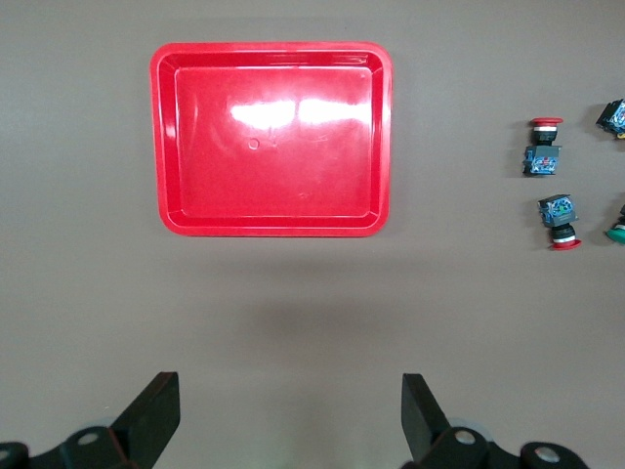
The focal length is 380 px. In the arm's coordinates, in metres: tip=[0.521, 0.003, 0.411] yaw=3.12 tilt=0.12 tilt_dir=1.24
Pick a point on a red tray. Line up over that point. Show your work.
Red tray: pixel (271, 131)
Going straight down, the gripper lands at: (318, 227)
Error right in the picture ≈ -0.066 m
Error up in the picture ≈ 0.139 m
Picture right, in the arm's axes = (cos(yaw), sin(yaw)) = (cos(3.12), sin(3.12)) = (-1.000, 0.022)
Picture up, in the arm's axes = (-sin(yaw), cos(yaw)) = (-0.022, -1.000)
Move = error right × picture right + error up × picture up = -0.066 × (-1.000, 0.022) + 0.139 × (-0.022, -1.000) = (0.063, -0.140) m
Goal = tip + move = (0.521, 0.003) + (0.063, -0.140) = (0.584, -0.137) m
Length of the move = √(0.063² + (-0.140)²) = 0.154 m
Lined up already (within 0.02 m)? 0.154 ≥ 0.02, so no
